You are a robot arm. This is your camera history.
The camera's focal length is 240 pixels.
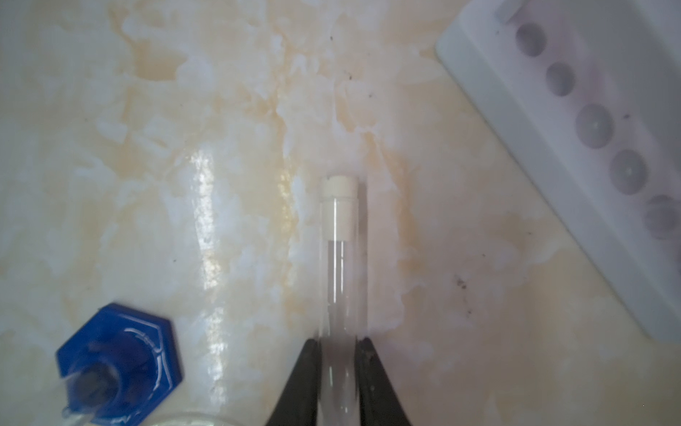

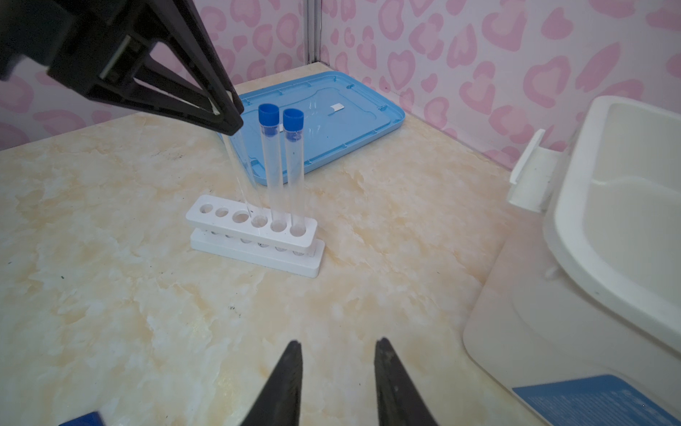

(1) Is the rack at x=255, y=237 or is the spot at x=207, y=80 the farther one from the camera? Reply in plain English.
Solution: Of the pair the rack at x=255, y=237 and the spot at x=207, y=80, the one farther out is the rack at x=255, y=237.
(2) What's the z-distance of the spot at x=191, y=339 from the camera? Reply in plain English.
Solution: The depth at the spot at x=191, y=339 is 233 millimetres.
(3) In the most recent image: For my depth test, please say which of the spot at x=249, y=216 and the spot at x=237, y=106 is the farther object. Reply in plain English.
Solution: Out of the spot at x=249, y=216 and the spot at x=237, y=106, the one further from the camera is the spot at x=249, y=216.
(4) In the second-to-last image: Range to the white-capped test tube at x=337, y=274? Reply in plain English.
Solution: The distance from the camera to the white-capped test tube at x=337, y=274 is 98 millimetres.
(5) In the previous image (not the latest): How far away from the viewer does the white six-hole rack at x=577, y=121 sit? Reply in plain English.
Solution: From the look of it, the white six-hole rack at x=577, y=121 is 92 millimetres from the camera.
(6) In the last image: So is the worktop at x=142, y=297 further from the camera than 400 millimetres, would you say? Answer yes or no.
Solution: No.
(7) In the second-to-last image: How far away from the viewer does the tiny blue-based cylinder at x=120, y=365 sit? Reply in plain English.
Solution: The range from the camera to the tiny blue-based cylinder at x=120, y=365 is 84 millimetres.
